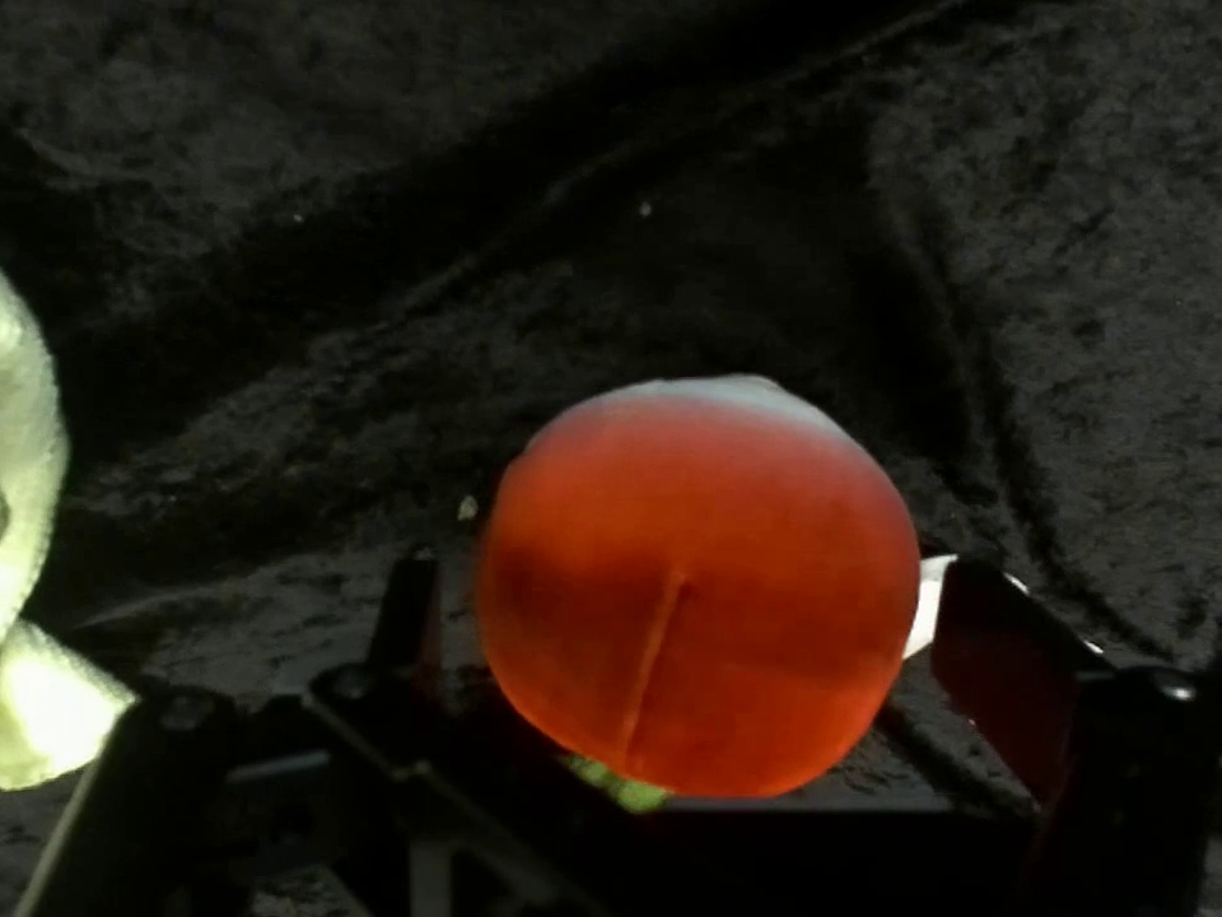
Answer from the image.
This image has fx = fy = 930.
Operator: Let me know whether the red vegetable exceeds 4 cm in width.
Robot: Yes
Operator: Let me know the depth of the red vegetable. Tell me briefly.
Robot: The red vegetable appears at a camera distance of 14.2 cm.
